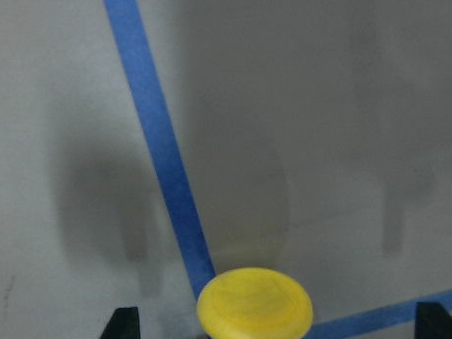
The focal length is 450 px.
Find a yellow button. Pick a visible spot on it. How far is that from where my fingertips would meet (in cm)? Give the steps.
Where the fingertips would meet: pixel (273, 315), depth ≈ 16.0 cm
Yellow button: pixel (253, 310), depth ≈ 14.6 cm
Ahead = object depth - fingertip depth = 14.6 - 16.0 = -1.4 cm
Right of the fingertips ≈ -0.7 cm
Down from the fingertips ≈ -0.7 cm
Distance = sqrt(ahead^2 + right^2 + down^2) = sqrt((-1.4)^2 + (-0.7)^2 + (-0.7)^2) = 1.7 cm
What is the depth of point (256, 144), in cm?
15.9
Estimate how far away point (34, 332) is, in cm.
17.1
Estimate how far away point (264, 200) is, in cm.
16.5
